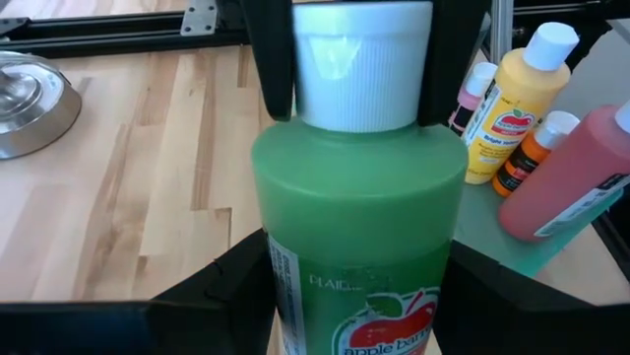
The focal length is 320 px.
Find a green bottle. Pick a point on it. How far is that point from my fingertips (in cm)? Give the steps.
Where the fingertips would meet: at (347, 236), depth: about 11.0 cm
Green bottle: at (359, 172), depth: about 5.8 cm
Ahead = object depth - fingertip depth = 5.8 - 11.0 = -5.2 cm
Right of the fingertips: about -0.2 cm
Down from the fingertips: about -2.1 cm
Total distance = sqrt(ahead^2 + right^2 + down^2) = sqrt((-5.2)^2 + (-0.2)^2 + (-2.1)^2) = 5.6 cm
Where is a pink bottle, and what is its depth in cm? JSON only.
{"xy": [583, 173], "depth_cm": 22.3}
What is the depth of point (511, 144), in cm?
28.3
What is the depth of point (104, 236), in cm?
31.3
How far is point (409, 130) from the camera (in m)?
0.07
